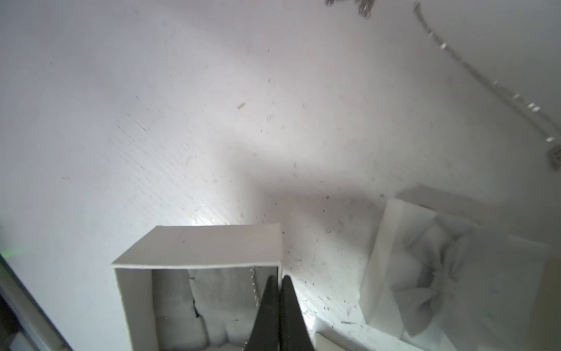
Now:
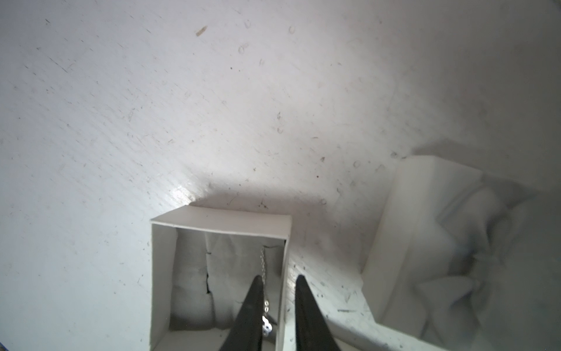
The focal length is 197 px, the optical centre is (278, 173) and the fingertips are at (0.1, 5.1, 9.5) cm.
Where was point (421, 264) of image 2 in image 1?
[397, 279]
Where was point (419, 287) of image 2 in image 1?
[395, 295]
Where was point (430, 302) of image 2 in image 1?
[402, 305]
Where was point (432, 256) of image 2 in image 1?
[404, 273]
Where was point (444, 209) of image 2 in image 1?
[410, 239]
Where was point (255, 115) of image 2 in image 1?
[277, 164]
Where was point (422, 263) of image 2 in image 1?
[397, 277]
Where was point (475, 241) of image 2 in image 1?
[433, 263]
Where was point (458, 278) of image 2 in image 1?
[423, 289]
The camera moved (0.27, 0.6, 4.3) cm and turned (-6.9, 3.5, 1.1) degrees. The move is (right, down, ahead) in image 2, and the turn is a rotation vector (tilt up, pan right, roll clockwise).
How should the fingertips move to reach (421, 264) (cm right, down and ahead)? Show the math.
In image 1: (397, 279)
Lens distortion: small
Without the rotation = (397, 279) rotated by (6.9, -3.5, -1.1) degrees = (377, 245)
Shift in x = 377 - 421 = -44 px
Pixels from centre = 377 - 278 = 99 px
Depth = (focal length · move right - pixels from centre · move ahead) / shift = (197 · 0.27 - 99 · 4.3) / (-44) = (53.19 - 425.7) / (-44) = -372.51 / (-44) = 8.5 cm
Right of the camera ≈ 6.1 cm
Down from the camera ≈ 3.7 cm
Offset = (right, down, depth) - fingertips = (6.1, 3.7, 8.5) - (0.1, 5.1, 9.5) = (6.0, -1.4, -1.0) cm
Between the fingers? no
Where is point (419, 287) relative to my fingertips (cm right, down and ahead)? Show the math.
In image 1: (395, 295)
Lens distortion: small
Without the rotation = (395, 295) rotated by (6.9, -3.5, -1.1) degrees = (375, 259)
Shift in x = 375 - 419 = -44 px
Pixels from centre = 375 - 278 = 97 px
Depth = (focal length · move right - pixels from centre · move ahead) / shift = (197 · 0.27 - 97 · 4.3) / (-44) = (53.19 - 417.1) / (-44) = -363.91 / (-44) = 8.3 cm
Right of the camera ≈ 5.9 cm
Down from the camera ≈ 4.5 cm
Offset = (right, down, depth) - fingertips = (5.9, 4.5, 8.3) - (0.1, 5.1, 9.5) = (5.8, -0.6, -1.2) cm
Between the fingers? no
